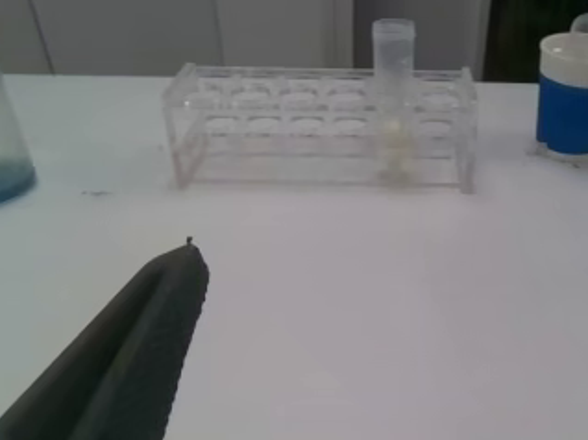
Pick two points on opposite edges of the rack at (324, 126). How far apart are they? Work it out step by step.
Physical size ≈ 23.9 cm
Edges: (166, 125), (475, 130)
Apparent size = √((475 - 166)² + (130 - 125)²) = 309 px
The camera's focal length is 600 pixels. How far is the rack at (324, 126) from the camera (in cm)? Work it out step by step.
Distance = focal length × physical size / apparent size = 600 × 23.9 / 309 = 46.4 cm
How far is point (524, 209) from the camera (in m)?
0.46
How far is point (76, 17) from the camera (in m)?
1.31
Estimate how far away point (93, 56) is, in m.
1.37
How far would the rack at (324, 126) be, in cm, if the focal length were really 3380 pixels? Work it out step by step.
Distance = focal length × physical size / apparent size = 3380 × 23.9 / 309 = 261.4 cm
